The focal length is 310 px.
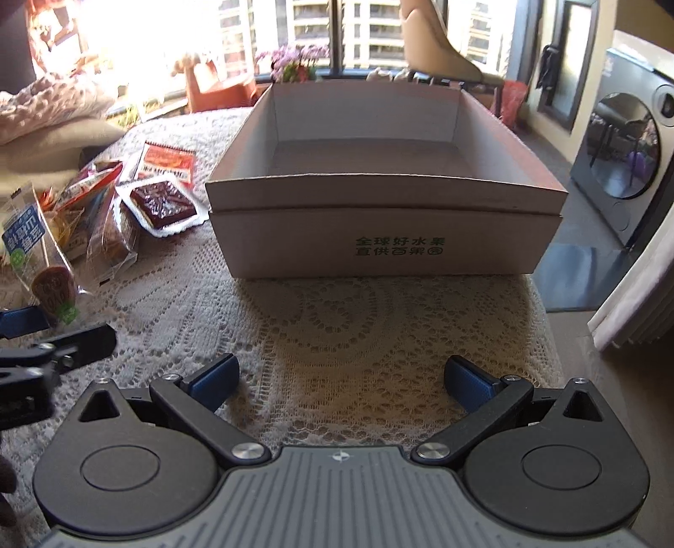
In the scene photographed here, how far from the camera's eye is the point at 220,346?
16.0 centimetres

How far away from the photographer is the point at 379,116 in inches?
12.06

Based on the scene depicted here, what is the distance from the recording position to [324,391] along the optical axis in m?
0.144

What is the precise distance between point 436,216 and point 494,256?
54 mm

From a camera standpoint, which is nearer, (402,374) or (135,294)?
(402,374)

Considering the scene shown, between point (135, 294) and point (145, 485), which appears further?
point (135, 294)

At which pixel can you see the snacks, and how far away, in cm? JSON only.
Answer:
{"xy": [105, 219], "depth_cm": 18.7}

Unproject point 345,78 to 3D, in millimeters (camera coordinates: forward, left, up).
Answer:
(1811, -28, 1402)

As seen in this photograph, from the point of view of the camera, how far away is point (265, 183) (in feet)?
0.463

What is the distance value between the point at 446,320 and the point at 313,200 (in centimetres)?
9.7

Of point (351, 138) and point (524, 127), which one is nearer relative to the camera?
point (351, 138)

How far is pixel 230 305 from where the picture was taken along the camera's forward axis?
17.7cm

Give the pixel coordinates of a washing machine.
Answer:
(624, 143)

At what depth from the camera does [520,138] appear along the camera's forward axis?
164.3 cm

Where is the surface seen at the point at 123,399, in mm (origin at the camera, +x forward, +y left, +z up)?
(64, 57, -30)

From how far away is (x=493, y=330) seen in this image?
16.4 cm

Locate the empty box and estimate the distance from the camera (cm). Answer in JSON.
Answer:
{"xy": [379, 248], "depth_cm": 17.4}

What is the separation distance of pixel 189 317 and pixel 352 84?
27.3 centimetres

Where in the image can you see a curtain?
(640,287)

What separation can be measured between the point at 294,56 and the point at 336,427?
1914mm

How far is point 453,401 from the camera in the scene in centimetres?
13.9
